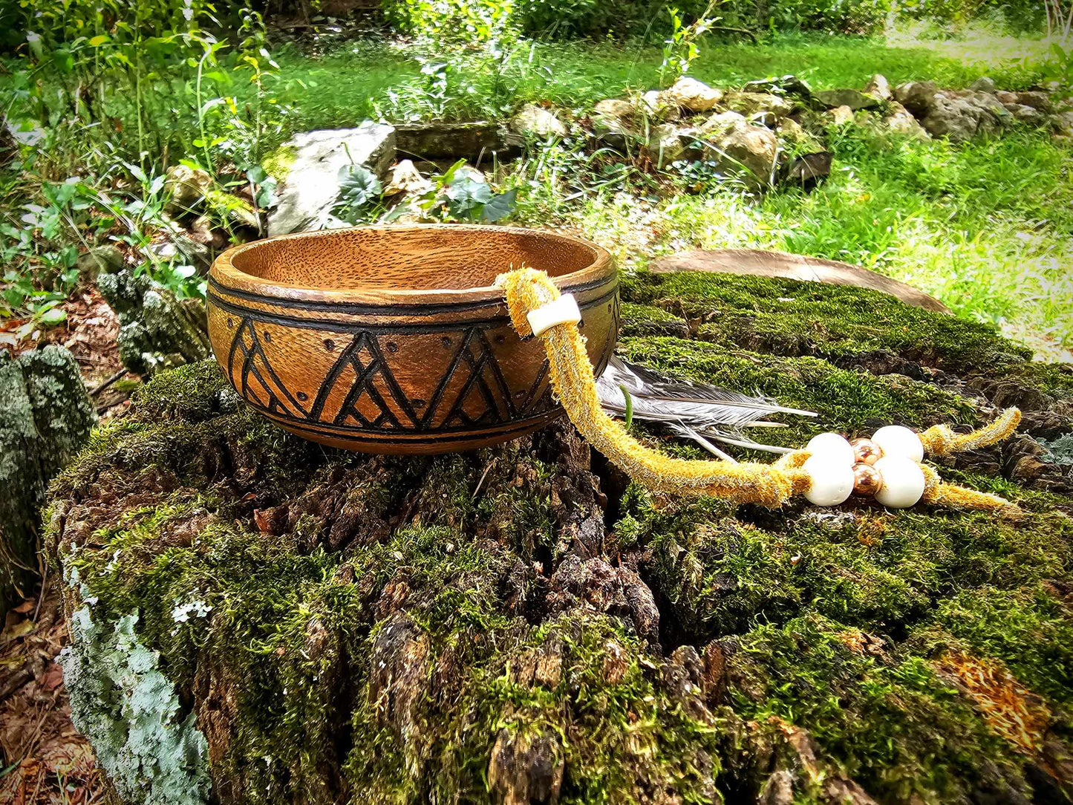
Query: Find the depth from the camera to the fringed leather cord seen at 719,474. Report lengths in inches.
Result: 11.6 in
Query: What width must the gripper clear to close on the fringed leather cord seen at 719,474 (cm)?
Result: 1.1 cm
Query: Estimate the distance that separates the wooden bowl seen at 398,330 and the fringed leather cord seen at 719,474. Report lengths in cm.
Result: 11.9 cm
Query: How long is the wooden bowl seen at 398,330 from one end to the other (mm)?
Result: 141 mm
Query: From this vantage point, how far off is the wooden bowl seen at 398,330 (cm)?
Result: 28.3 cm
